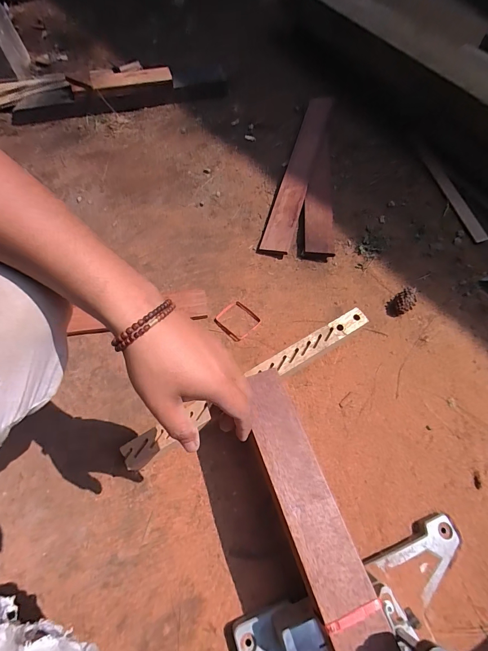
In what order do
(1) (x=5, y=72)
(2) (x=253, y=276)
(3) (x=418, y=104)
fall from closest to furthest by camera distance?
(2) (x=253, y=276), (3) (x=418, y=104), (1) (x=5, y=72)

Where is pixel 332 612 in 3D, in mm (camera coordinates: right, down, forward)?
(95, 308, 351)

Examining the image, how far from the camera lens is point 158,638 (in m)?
0.45

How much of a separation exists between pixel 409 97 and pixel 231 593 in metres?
1.06

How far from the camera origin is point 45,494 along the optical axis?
0.51 meters

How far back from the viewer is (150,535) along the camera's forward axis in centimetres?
49.6

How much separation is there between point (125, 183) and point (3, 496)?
2.178ft

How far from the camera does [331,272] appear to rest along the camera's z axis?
2.318 ft

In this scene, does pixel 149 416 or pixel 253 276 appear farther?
pixel 253 276

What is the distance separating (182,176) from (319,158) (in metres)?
0.35

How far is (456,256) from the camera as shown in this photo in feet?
2.39

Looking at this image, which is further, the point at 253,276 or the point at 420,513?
the point at 253,276

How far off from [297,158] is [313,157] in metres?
0.04

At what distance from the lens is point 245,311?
65.5cm

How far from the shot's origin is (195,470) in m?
0.53

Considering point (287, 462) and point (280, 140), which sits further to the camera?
point (280, 140)

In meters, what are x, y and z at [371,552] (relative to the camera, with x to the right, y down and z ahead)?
(0.186, 0.331, 0.477)

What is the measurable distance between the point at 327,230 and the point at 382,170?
0.860 ft

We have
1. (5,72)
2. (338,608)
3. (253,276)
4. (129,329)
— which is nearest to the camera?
(129,329)

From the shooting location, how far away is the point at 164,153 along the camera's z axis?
0.82 metres

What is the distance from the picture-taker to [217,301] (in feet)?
2.18

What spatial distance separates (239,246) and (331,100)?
519 millimetres

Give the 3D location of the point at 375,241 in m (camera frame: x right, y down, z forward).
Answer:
(0.296, -0.189, 0.738)
